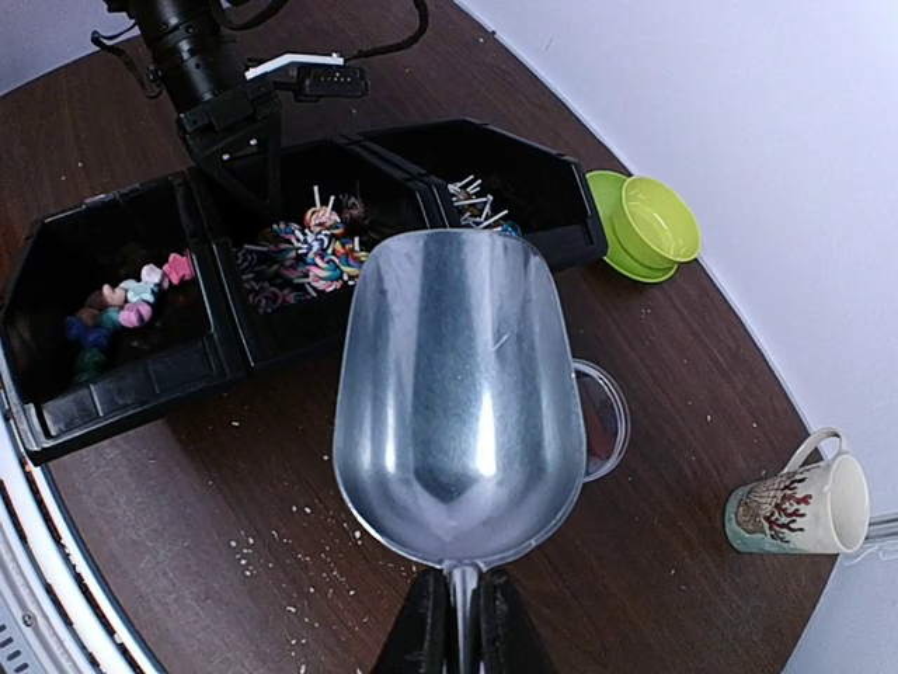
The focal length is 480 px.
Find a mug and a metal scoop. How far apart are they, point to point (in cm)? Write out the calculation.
Mug: at (811, 509), depth ≈ 31.8 cm
Metal scoop: at (459, 435), depth ≈ 11.6 cm
Offset across the image ≈ 33.8 cm
Depth offset = 31.8 - 11.6 = 20.2 cm
Straight-line distance = √(offset across the image² + depth offset²) = √(33.8² + 20.2²) = 39.4 cm
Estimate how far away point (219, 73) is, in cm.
24.7
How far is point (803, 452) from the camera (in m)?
0.408
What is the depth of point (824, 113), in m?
0.355
